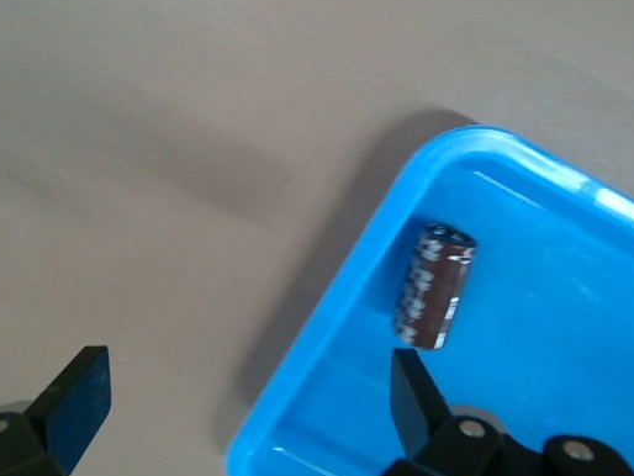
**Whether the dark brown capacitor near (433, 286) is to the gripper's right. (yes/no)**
yes

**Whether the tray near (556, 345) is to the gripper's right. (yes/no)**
yes

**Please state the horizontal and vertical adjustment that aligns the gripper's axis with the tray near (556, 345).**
It's 16.9 centimeters right and 3.4 centimeters down.

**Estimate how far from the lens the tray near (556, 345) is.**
It's about 27.1 centimeters away.

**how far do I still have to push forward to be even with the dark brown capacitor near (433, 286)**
About 7.7 centimeters.

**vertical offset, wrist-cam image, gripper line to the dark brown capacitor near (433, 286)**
It's 0.9 centimeters up.

